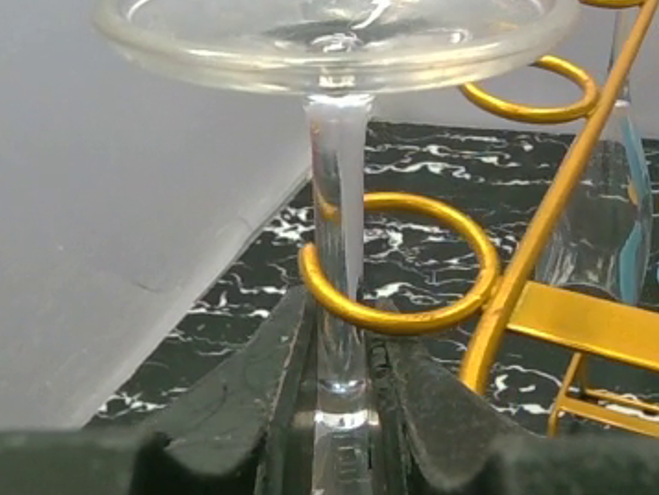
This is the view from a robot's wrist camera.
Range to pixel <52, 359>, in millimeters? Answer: Its depth is about 589 millimeters.
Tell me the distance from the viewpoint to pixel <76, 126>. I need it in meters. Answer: Roughly 0.590 meters.
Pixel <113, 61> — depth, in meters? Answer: 0.615 meters, roughly.
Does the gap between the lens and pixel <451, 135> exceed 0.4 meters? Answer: Yep.
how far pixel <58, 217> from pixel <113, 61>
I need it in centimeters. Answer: Approximately 14.1 centimeters.
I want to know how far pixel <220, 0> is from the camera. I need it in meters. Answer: The depth is 0.112 meters.
